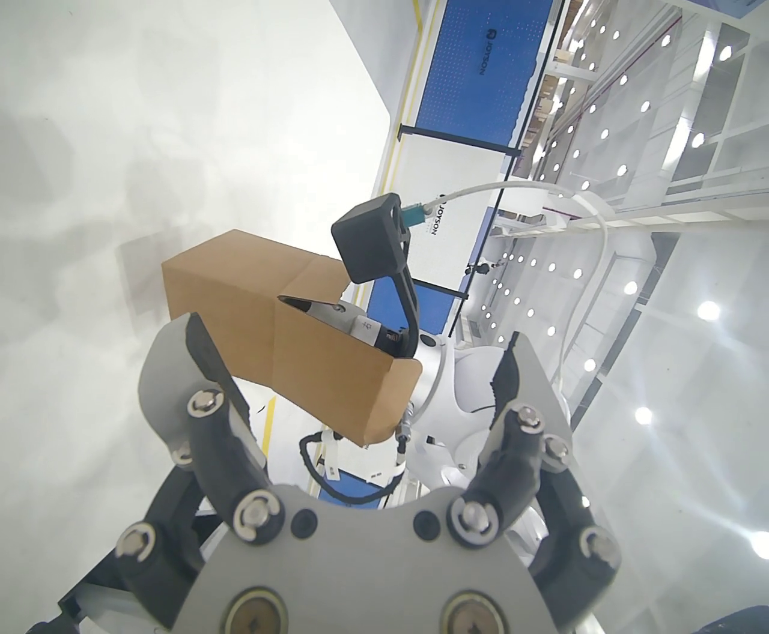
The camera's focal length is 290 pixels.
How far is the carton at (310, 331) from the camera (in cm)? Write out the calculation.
True size ≈ 17.5 cm
Edges: (176, 255), (411, 388)
Apparent size = √((411 − 176)² + (388 − 255)²) = 270 px
Depth = focal length × true size / apparent size = 290 × 17.5 / 270 = 18.8 cm
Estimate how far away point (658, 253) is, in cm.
427.8
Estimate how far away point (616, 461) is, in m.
4.242
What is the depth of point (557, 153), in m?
5.716
